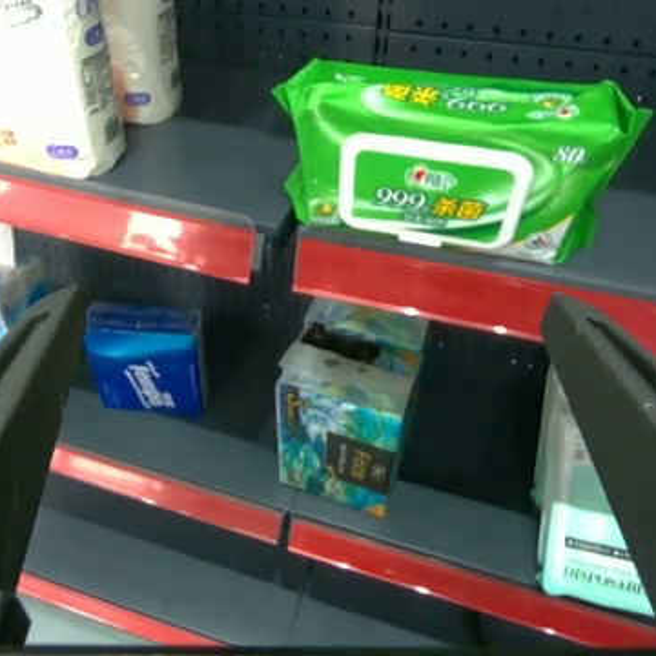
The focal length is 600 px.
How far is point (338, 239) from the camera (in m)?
0.422
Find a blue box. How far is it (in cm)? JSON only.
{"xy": [141, 339], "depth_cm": 73.1}
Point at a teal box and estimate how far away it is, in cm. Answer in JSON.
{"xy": [343, 399], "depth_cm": 58.8}
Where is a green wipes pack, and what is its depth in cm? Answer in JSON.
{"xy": [452, 161], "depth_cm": 35.7}
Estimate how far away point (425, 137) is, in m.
0.357
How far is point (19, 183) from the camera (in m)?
0.485
